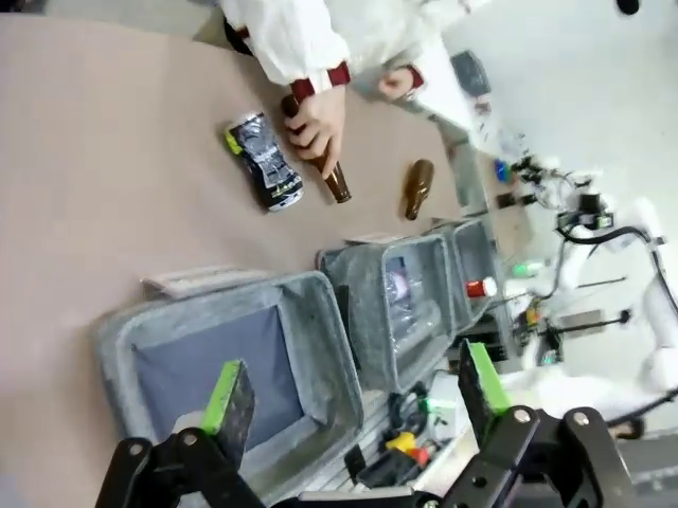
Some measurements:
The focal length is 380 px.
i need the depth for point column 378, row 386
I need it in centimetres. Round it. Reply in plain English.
From the viewpoint of this photo, point column 378, row 386 is 54cm away.

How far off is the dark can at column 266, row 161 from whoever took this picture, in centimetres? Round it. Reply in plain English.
The camera sees the dark can at column 266, row 161 at a depth of 48cm.

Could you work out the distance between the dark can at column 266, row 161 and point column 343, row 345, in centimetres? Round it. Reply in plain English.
The Euclidean distance from the dark can at column 266, row 161 to point column 343, row 345 measures 26cm.

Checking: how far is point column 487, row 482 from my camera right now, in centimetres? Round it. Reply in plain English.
The distance between the lens and point column 487, row 482 is 7cm.

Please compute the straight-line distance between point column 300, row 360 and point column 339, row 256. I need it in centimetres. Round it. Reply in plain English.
The estimated distance from point column 339, row 256 to point column 300, row 360 is 16cm.

